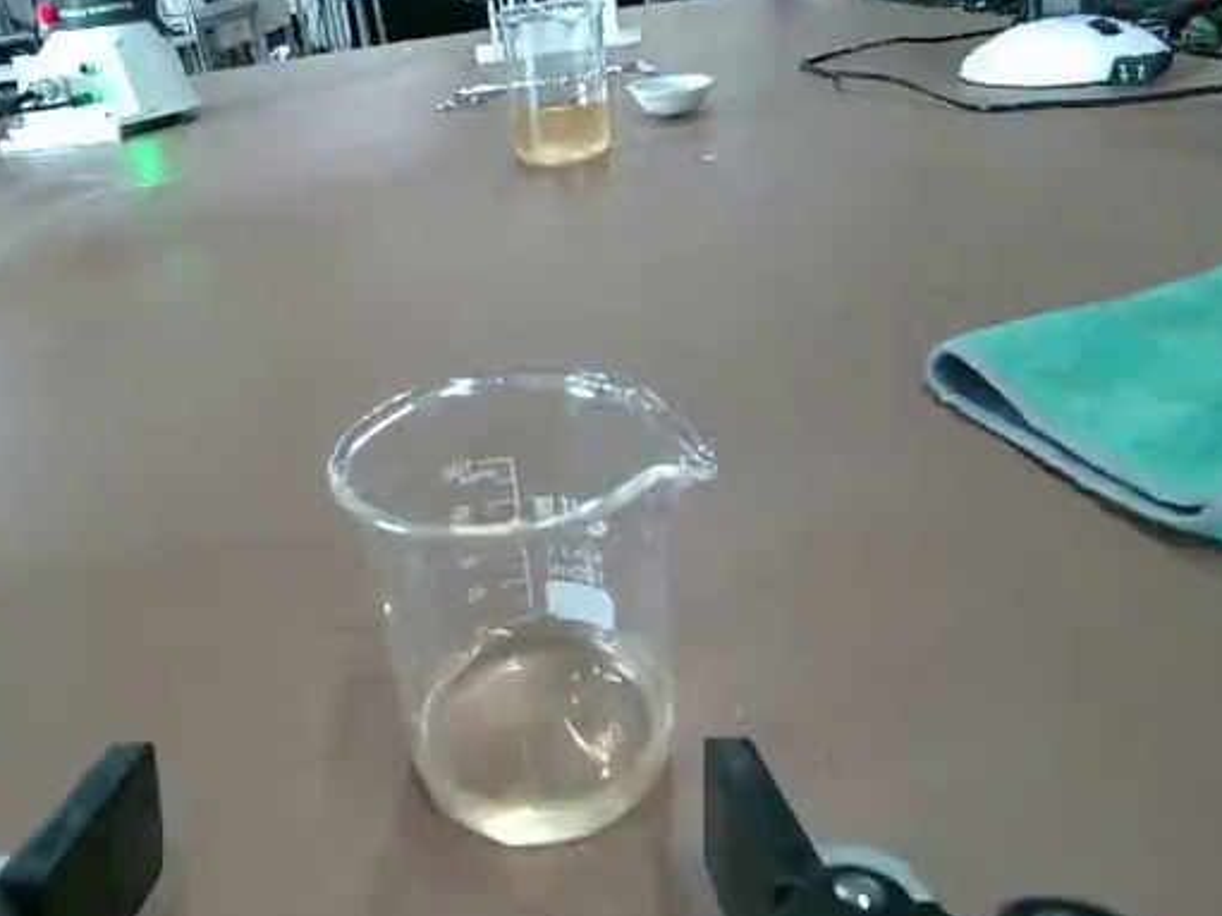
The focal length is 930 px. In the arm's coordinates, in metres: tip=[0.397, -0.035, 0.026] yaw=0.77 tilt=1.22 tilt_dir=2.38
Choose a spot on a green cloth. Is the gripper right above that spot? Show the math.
Green cloth: pixel (1127, 393)
Going straight down, the gripper lands at: (440, 744)
Offset right in the image ≈ 0.188 m
Offset up in the image ≈ 0.122 m
Image right, in the arm's axes = (cos(yaw), sin(yaw)) = (cos(0.77), sin(0.77)) = (0.718, 0.696)
Image up, in the arm's axes = (-sin(yaw), cos(yaw)) = (-0.696, 0.718)
Move = offset right × image right + offset up × image up = 0.188 × (0.718, 0.696) + 0.122 × (-0.696, 0.718) = (0.050, 0.218) m
Target = tip + move = (0.397, -0.035) + (0.050, 0.218) = (0.447, 0.183) m
Length of the move = √(0.050² + 0.218²) = 0.224 m
Lined up (within 0.02 m)? 0.224 ≥ 0.02, so no
